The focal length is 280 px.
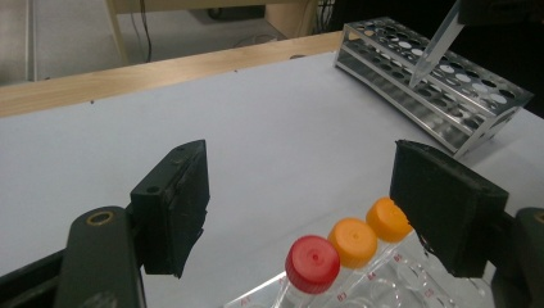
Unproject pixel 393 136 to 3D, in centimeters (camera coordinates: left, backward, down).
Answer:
(-16.1, -36.9, -2.3)

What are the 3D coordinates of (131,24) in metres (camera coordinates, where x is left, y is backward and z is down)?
(0.971, -1.913, -0.893)

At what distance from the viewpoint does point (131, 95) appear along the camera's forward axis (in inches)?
14.27

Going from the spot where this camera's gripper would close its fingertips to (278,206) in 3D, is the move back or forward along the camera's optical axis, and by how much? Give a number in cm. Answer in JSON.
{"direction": "forward", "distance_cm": 16.0}

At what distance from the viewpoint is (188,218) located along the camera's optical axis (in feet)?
0.26

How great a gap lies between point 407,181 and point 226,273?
0.18m

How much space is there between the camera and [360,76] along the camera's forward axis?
17.28 inches

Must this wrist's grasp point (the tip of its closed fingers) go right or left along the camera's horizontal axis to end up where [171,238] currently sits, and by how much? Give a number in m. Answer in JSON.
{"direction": "left", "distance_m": 0.034}

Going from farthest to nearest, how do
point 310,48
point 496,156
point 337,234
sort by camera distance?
point 310,48 → point 496,156 → point 337,234

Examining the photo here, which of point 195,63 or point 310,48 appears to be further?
point 310,48

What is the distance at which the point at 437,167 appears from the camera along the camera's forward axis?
7.9cm

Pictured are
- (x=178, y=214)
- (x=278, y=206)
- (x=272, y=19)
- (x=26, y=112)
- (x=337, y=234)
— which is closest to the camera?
(x=178, y=214)

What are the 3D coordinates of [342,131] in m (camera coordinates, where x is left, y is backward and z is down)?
(-0.093, -0.365, -0.030)

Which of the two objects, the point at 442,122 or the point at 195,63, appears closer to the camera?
the point at 442,122

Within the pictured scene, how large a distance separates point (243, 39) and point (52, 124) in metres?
1.89

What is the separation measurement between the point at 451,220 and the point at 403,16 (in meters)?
1.31

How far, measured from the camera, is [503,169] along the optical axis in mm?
350

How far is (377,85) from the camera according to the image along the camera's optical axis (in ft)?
1.37

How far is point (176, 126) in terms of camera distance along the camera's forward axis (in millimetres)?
333

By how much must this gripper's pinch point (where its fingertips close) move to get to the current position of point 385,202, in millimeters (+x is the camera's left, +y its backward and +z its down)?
(-47, -26, 17)

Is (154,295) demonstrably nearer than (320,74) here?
Yes

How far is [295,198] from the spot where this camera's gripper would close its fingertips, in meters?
0.17

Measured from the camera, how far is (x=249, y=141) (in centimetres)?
33.0

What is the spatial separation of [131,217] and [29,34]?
233.4 cm

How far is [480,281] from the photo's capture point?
24.3 centimetres

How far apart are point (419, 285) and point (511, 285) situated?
207mm

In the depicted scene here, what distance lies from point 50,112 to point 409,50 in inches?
18.42
